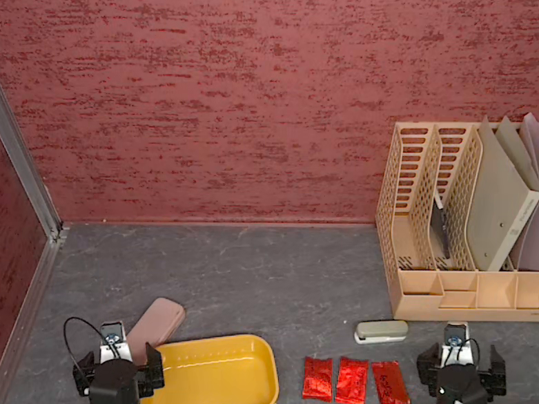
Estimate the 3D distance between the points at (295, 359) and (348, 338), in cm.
12.1
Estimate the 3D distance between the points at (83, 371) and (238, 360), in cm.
30.1
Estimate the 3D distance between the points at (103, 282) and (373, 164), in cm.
66.4
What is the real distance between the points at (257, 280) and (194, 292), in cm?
14.2
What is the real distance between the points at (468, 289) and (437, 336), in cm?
12.7
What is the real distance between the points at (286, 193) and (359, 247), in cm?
21.9
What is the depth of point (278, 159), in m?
1.126
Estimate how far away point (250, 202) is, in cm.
121.8
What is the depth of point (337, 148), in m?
1.101
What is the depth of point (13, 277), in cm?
109.8
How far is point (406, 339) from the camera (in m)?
1.027
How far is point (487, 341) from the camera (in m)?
1.044
